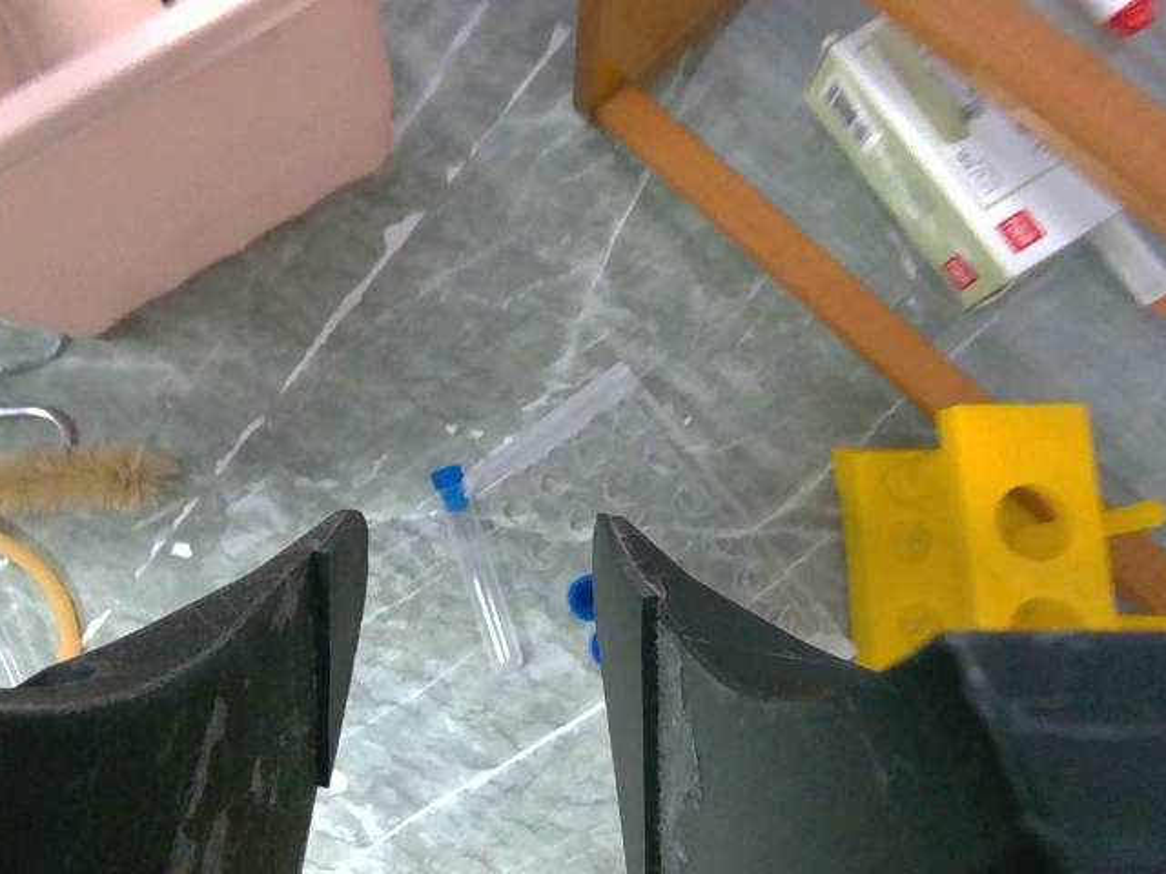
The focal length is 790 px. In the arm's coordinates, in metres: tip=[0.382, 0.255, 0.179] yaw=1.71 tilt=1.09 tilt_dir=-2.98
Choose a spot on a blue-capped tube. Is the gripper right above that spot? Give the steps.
Blue-capped tube: pixel (483, 590)
Spot straight below the gripper: (512, 573)
Error right in the image ≈ -0.011 m
Error up in the image ≈ -0.007 m
Image right, in the arm's axes = (cos(yaw), sin(yaw)) = (cos(1.71), sin(1.71)) = (-0.139, 0.990)
Image up, in the arm's axes = (-sin(yaw), cos(yaw)) = (-0.990, -0.139)
Move = error right × image right + error up × image up = -0.011 × (-0.139, 0.990) + (-0.007) × (-0.990, -0.139) = (0.008, -0.010) m
Target = tip + move = (0.382, 0.255) + (0.008, -0.010) = (0.390, 0.245) m
Length of the move = √(0.008² + (-0.010)²) = 0.013 m
Lined up (within 0.02 m)? 0.013 < 0.02, so yes
